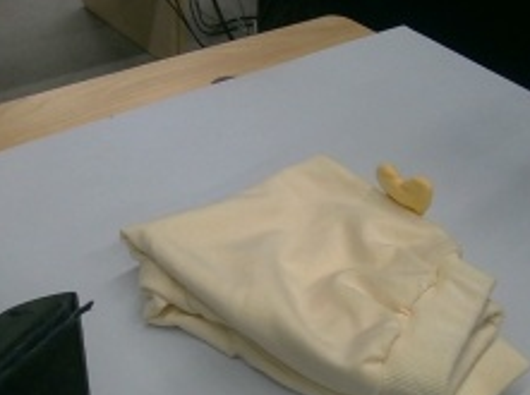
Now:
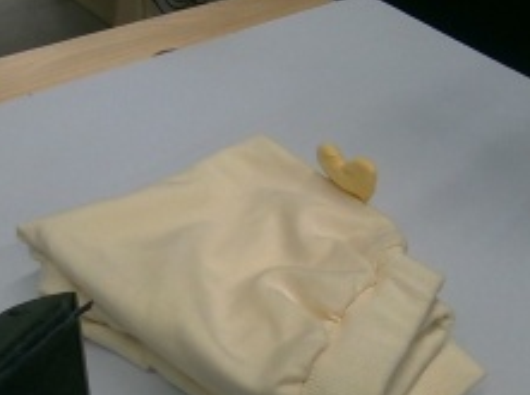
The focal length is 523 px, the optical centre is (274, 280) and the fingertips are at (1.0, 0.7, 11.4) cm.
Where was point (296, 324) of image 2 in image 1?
[372, 315]
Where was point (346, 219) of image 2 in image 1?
[405, 229]
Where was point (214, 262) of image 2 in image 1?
[290, 264]
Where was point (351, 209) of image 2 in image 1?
[408, 221]
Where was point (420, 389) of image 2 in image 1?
[475, 375]
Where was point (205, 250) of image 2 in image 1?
[281, 253]
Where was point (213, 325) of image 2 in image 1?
[300, 315]
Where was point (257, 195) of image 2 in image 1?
[322, 207]
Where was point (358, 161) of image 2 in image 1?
[415, 179]
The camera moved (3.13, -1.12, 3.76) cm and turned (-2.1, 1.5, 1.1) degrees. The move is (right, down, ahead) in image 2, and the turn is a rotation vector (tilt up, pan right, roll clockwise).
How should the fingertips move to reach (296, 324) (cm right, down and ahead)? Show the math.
Match in image 1: (372, 315)
Lens distortion: small
Without the rotation = (372, 315) rotated by (2.1, -1.5, -1.1) degrees = (358, 294)
Parallax in x = 358 − 296 = 62 px
Pixels from centre = 358 − 274 = 84 px
Depth = (focal length × move right − pixels from centre × move ahead) ÷ parallax = (523 × 3.13 − 84 × 3.76) ÷ 62 = (1636.99 − 315.84) ÷ 62 = 1321.15 ÷ 62 = 21.3 cm
Right of the camera = (x − centre x) × depth ÷ focal length = (296 − 274) × 21.3 ÷ 523 = 0.9 cm
Down from the camera = (y − centre y) × depth ÷ focal length = (324 − 280) × 21.3 ÷ 523 = 1.8 cm
From the fingertips = (right, down, depth) − fingertips = (0.9, 1.8, 21.3) − (1.0, 0.7, 11.4) = (-0.1, 1.1, 9.9) cm
Between the fingers? no
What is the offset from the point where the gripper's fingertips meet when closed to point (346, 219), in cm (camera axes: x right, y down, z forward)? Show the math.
Match in image 1: (405, 229)
Lens distortion: small
Without the rotation = (405, 229) rotated by (2.1, -1.5, -1.1) degrees = (390, 208)
Parallax in x = 390 − 346 = 44 px
Pixels from centre = 390 − 274 = 116 px
Depth = (focal length × move right − pixels from centre × move ahead) ÷ parallax = (523 × 3.13 − 116 × 3.76) ÷ 44 = (1636.99 − 436.16) ÷ 44 = 1200.83 ÷ 44 = 27.3 cm
Right of the camera = (x − centre x) × depth ÷ focal length = (346 − 274) × 27.3 ÷ 523 = 3.8 cm
Down from the camera = (y − centre y) × depth ÷ focal length = (219 − 280) × 27.3 ÷ 523 = -3.2 cm
From the fingertips = (right, down, depth) − fingertips = (3.8, -3.2, 27.3) − (1.0, 0.7, 11.4) = (2.8, -3.9, 15.9) cm
Between the fingers? no
